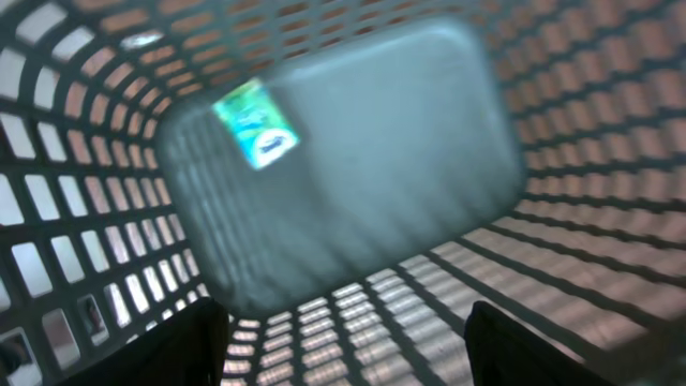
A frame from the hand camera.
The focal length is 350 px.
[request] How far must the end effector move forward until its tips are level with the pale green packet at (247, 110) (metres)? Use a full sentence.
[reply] The remaining forward travel before the fingers are even with the pale green packet at (247, 110) is 0.255 m.
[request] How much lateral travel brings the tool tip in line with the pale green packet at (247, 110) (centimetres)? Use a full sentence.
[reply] The left/right displacement of the pale green packet at (247, 110) relative to the tool tip is 9.0 cm to the left.
